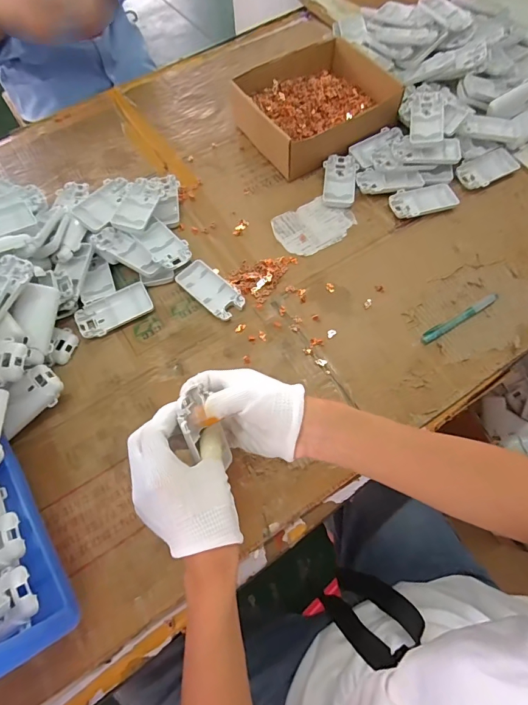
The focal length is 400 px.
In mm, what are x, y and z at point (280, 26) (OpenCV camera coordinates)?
(31, -636, 773)

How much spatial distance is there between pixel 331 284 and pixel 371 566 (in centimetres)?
39.5

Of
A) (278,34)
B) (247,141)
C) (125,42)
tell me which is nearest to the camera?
(247,141)

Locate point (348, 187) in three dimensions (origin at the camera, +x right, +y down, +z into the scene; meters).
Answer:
(0.123, -0.241, 0.578)

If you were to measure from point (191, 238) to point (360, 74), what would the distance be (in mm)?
383

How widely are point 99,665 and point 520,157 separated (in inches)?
32.87

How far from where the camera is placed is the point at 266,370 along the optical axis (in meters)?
0.482

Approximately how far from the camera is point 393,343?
496 millimetres

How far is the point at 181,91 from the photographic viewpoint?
70.2 centimetres

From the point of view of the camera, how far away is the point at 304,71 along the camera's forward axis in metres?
0.653

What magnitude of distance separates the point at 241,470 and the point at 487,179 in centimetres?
53.6

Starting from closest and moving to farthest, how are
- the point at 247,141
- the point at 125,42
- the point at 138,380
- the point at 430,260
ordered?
the point at 138,380
the point at 430,260
the point at 247,141
the point at 125,42

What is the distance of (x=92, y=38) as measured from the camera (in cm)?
79.5

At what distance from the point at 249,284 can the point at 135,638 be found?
40.9cm

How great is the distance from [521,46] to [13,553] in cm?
102.0

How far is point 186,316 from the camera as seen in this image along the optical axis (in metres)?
0.513

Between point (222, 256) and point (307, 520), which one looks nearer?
point (307, 520)

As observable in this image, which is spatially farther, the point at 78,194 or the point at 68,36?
the point at 68,36

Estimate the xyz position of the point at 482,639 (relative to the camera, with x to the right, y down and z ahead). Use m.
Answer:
(0.177, 0.233, 0.321)

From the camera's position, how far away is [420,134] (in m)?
0.565

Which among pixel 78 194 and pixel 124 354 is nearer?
pixel 124 354

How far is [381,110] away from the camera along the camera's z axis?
0.590 metres

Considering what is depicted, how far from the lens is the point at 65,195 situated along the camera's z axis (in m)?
0.590
